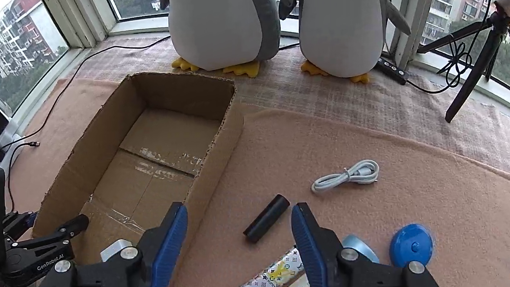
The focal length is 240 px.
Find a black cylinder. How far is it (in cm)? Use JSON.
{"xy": [267, 218], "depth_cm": 21.4}
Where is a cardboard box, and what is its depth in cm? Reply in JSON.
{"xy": [226, 144], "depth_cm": 24.3}
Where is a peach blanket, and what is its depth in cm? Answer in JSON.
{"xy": [411, 148], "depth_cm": 23.5}
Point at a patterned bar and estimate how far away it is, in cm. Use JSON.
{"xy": [270, 280], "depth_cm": 18.5}
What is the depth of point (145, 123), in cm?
31.1
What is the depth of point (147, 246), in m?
0.079
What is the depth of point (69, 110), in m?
0.384
